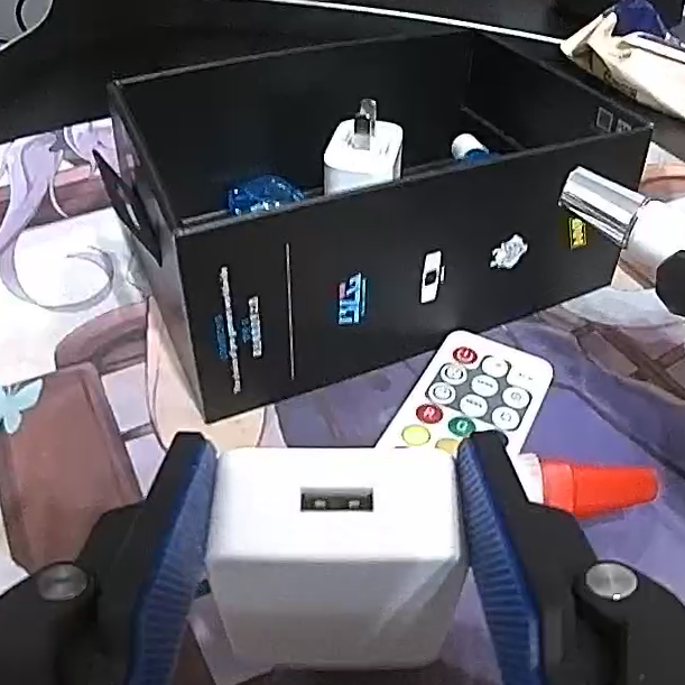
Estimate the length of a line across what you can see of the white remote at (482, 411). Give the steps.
Actual size ≈ 3.9 cm
Opposite edges: (416, 383), (529, 431)
Apparent size = √((529 − 416)² + (431 − 383)²) = 123 px
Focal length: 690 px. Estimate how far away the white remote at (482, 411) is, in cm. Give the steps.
Distance from the camera = focal length × actual size ÷ apparent size = 690 × 3.9 ÷ 123 = 21.9 cm
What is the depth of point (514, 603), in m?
0.078
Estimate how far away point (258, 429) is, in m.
0.211
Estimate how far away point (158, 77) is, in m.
0.256
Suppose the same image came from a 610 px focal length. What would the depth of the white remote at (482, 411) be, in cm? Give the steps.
Distance from the camera = focal length × actual size ÷ apparent size = 610 × 3.9 ÷ 123 = 19.3 cm
